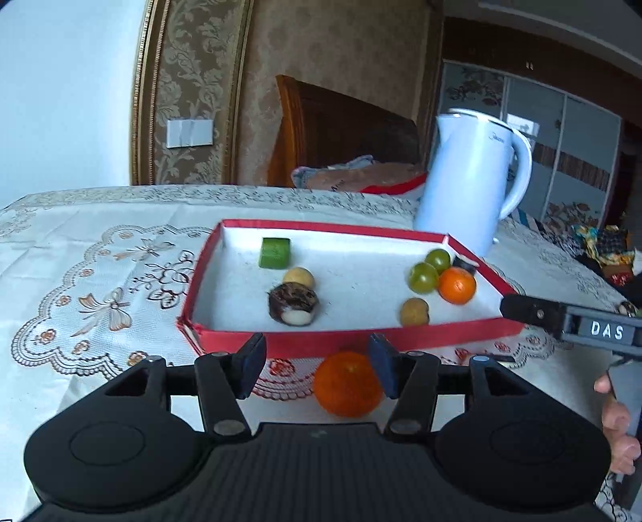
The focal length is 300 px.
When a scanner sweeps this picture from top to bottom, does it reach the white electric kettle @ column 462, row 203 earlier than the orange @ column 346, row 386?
Yes
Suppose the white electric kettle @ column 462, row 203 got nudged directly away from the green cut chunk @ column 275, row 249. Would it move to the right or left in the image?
Right
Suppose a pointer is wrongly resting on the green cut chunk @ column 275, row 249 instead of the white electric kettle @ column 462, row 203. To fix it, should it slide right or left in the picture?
Right
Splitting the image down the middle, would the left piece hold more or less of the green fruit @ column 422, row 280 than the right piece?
Less
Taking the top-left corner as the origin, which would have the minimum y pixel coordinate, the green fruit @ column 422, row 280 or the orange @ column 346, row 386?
The green fruit
